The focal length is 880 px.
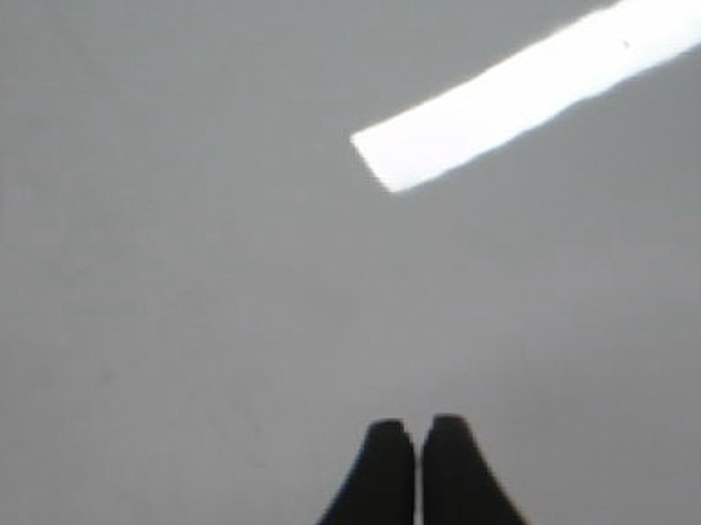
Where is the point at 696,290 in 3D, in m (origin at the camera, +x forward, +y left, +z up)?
(0.203, -0.081, -0.007)

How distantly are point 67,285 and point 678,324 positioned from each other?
171 millimetres

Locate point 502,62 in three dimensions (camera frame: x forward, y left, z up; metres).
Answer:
(0.235, -0.041, 0.054)

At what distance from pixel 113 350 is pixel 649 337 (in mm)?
145

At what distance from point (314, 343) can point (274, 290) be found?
0.02 metres

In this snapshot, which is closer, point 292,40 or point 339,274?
point 339,274

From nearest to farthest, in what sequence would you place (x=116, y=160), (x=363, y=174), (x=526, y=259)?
(x=526, y=259)
(x=363, y=174)
(x=116, y=160)

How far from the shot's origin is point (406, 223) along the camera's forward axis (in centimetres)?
23.2

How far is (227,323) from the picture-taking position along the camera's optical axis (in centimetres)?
24.4

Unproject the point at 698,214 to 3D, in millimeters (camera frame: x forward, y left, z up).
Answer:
(207, -83, 11)

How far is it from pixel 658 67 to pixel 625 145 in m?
0.02

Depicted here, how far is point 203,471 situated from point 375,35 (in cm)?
12.8

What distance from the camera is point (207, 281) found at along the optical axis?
0.25 meters

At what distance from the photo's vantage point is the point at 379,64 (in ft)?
0.81

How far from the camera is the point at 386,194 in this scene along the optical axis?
0.776 ft

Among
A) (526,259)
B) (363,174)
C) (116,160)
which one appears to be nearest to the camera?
(526,259)

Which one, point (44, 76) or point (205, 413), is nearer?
point (205, 413)

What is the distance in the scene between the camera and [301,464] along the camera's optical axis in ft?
0.74

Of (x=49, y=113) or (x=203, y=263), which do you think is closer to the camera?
(x=203, y=263)

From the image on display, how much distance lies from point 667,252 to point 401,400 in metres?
0.07

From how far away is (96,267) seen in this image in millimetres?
264

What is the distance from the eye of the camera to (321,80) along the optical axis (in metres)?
0.25

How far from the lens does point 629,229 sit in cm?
21.2
